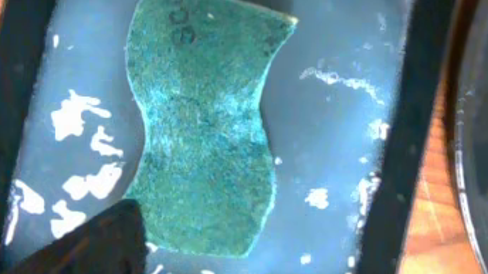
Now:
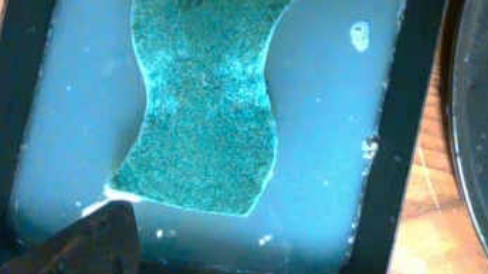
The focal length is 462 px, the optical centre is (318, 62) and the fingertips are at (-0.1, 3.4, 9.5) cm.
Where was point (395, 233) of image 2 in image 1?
[397, 269]
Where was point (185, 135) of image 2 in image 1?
[180, 176]
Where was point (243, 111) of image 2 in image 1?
[238, 147]
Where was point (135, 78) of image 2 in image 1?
[132, 116]
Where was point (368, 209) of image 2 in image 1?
[369, 248]
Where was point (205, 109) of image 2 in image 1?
[200, 148]
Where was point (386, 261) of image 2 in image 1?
out of view
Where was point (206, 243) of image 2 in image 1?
out of view
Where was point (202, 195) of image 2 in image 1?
[199, 237]
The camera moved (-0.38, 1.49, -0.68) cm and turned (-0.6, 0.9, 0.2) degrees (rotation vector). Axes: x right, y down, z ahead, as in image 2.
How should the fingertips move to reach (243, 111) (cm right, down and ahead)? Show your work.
In image 1: (238, 147)
Lens distortion: small
Corrected for the turn = (238, 147) rotated by (0.6, -0.9, -0.2) degrees = (231, 143)
Shift in y = 143 - 111 = 32 px
Pixels from centre = 143 - 62 = 81 px
Depth = (focal length · move down - pixels from centre · move ahead) / shift = (462 · 1.49 - 81 · (-0.68)) / 32 = (688.38 - (-55.08)) / 32 = 743.46 / 32 = 23.2 cm
Right of the camera = (x - centre x) · depth / focal length = (243 - 318) · 23.2 / 462 = -3.8 cm
Down from the camera = (y - centre y) · depth / focal length = (111 - 62) · 23.2 / 462 = 2.5 cm
Offset = (right, down, depth) - fingertips = (-3.8, 2.5, 23.2) - (-0.1, 3.4, 9.5) = (-3.7, -0.9, 13.7) cm
Between the fingers? no
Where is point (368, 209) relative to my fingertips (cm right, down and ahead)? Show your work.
In image 1: (369, 248)
Lens distortion: small
Corrected for the turn = (369, 248) rotated by (0.6, -0.9, -0.2) degrees = (362, 242)
Shift in y = 242 - 209 = 33 px
Pixels from centre = 242 - 62 = 180 px
Depth = (focal length · move down - pixels from centre · move ahead) / shift = (462 · 1.49 - 180 · (-0.68)) / 33 = (688.38 - (-122.4)) / 33 = 810.78 / 33 = 24.6 cm
Right of the camera = (x - centre x) · depth / focal length = (368 - 318) · 24.6 / 462 = 2.7 cm
Down from the camera = (y - centre y) · depth / focal length = (209 - 62) · 24.6 / 462 = 7.8 cm
Offset = (right, down, depth) - fingertips = (2.7, 7.8, 24.6) - (-0.1, 3.4, 9.5) = (2.8, 4.4, 15.1) cm
Between the fingers? no
